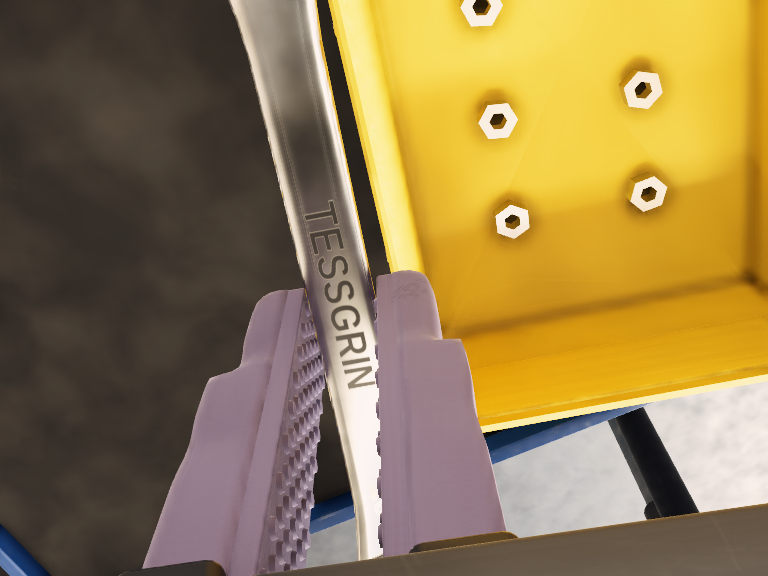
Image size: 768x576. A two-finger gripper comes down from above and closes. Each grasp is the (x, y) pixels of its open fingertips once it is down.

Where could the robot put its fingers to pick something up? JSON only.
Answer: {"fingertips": [[455, 140], [536, 91]]}

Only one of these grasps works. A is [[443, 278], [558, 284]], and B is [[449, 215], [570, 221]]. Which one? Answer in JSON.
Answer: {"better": "B", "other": "misses"}

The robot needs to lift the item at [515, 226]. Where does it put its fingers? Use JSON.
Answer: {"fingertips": [[469, 233], [552, 196]]}

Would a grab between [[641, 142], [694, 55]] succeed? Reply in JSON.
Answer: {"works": false, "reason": "slips"}

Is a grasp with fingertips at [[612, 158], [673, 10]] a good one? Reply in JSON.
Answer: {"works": true}

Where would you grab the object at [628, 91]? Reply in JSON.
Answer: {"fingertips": [[607, 127], [669, 42]]}

